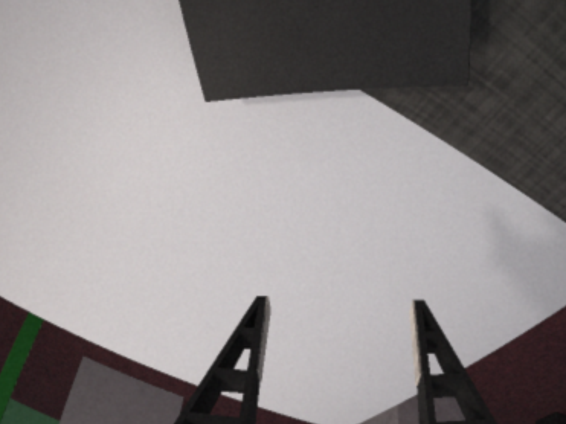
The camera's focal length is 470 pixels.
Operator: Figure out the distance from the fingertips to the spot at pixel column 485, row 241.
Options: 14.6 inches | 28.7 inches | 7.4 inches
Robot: 14.6 inches
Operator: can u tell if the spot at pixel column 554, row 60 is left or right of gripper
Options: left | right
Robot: right
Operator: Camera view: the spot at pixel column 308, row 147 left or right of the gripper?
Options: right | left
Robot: left
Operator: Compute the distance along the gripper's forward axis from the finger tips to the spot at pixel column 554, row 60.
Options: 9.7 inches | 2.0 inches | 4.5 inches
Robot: 9.7 inches
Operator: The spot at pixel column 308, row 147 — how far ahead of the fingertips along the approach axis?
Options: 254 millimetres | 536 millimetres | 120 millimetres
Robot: 254 millimetres
